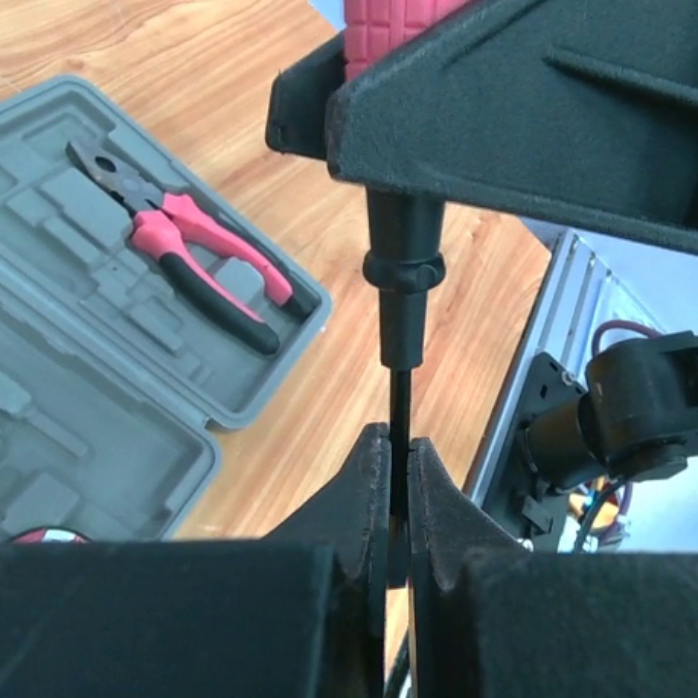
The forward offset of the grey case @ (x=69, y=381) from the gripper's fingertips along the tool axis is 94 millimeters.
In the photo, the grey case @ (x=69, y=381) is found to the left of the gripper.
